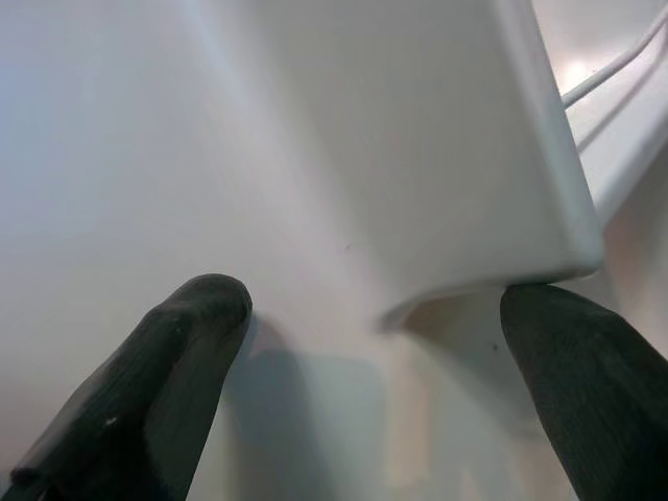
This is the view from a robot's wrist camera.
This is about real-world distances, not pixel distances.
Operator: Can you measure the spot at pixel (295, 284) to the spot at pixel (179, 326)?
Robot: Around 4.8 centimeters
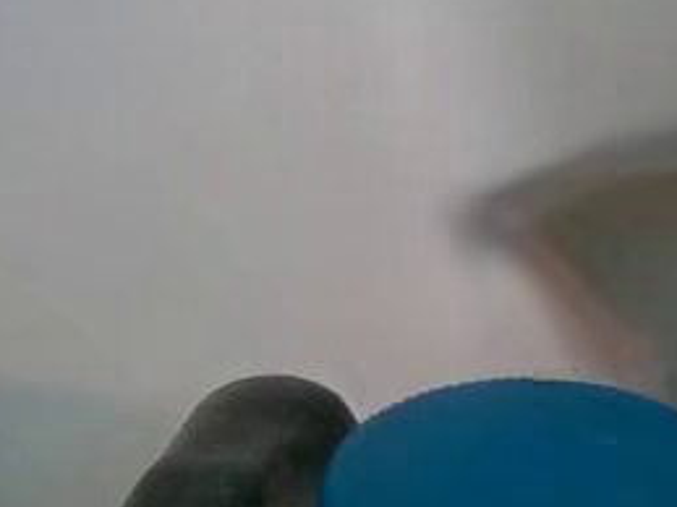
Operator: Can you measure the spot at pixel (461, 273) to the spot at pixel (456, 427)?
Robot: Around 8.3 centimeters
